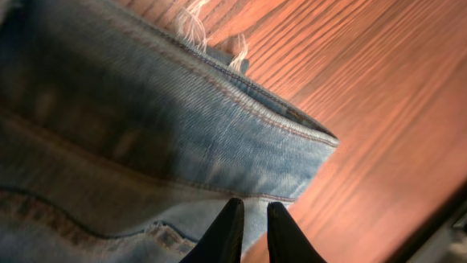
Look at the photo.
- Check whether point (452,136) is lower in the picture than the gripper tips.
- no
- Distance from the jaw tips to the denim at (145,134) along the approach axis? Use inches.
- about 2.8 in
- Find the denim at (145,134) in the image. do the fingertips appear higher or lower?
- lower
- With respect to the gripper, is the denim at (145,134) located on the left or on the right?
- left
